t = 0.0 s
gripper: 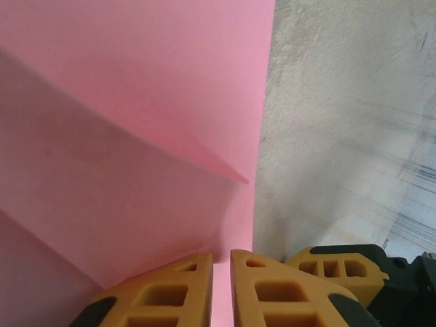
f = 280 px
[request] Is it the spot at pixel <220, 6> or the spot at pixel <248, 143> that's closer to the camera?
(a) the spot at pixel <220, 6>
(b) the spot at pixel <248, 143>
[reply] (a) the spot at pixel <220, 6>
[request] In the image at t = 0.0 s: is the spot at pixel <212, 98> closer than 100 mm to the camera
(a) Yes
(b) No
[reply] (a) Yes
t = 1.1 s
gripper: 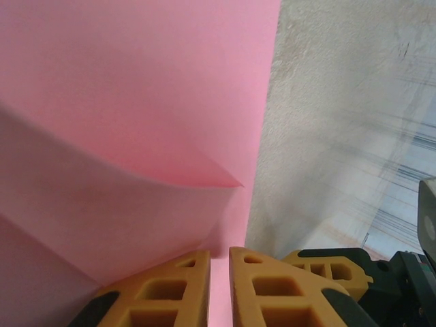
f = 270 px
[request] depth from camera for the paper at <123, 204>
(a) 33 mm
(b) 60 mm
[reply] (b) 60 mm
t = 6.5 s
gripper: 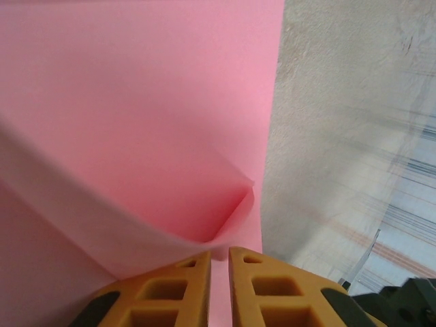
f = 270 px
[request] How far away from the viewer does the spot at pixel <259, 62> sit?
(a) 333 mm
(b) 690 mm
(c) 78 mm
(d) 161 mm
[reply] (c) 78 mm
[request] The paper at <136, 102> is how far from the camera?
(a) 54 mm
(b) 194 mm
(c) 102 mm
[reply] (a) 54 mm
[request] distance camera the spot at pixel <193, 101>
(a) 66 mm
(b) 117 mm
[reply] (a) 66 mm
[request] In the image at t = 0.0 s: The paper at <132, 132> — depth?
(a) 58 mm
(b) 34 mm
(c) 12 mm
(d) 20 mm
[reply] (a) 58 mm
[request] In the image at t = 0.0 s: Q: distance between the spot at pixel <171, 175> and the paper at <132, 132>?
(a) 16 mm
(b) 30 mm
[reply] (a) 16 mm
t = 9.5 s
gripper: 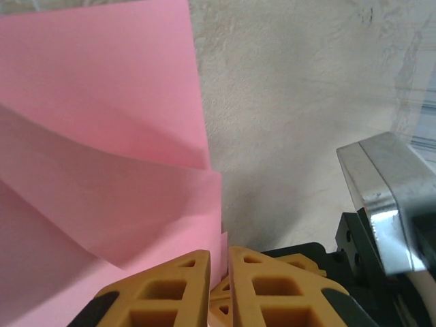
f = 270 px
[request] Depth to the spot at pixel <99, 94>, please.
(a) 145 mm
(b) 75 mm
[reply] (b) 75 mm
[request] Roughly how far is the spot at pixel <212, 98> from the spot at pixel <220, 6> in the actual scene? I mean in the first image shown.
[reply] 21 mm
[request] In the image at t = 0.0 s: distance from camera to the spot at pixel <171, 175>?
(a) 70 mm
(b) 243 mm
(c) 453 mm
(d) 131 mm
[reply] (a) 70 mm
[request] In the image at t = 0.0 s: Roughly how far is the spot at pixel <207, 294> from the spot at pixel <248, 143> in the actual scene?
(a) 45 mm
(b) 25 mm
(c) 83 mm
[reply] (a) 45 mm
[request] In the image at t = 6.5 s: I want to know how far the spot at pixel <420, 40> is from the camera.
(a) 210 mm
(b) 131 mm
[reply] (a) 210 mm
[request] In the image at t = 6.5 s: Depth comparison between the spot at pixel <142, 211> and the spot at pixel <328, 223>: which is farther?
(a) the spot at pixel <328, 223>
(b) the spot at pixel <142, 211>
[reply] (a) the spot at pixel <328, 223>
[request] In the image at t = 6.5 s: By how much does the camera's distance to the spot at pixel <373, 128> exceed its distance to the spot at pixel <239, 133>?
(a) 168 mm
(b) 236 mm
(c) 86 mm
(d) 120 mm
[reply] (d) 120 mm
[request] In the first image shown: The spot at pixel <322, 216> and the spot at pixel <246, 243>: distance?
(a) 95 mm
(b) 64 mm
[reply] (a) 95 mm
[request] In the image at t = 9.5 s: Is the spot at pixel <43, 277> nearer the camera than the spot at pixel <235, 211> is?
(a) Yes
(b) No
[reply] (a) Yes
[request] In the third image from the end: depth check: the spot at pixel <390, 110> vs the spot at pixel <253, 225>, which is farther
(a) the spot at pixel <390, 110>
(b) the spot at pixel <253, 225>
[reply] (a) the spot at pixel <390, 110>
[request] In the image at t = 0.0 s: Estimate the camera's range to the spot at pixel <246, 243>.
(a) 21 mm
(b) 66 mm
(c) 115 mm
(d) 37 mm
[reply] (c) 115 mm
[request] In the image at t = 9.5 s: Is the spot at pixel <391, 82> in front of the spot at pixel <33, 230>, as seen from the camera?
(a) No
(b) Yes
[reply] (a) No
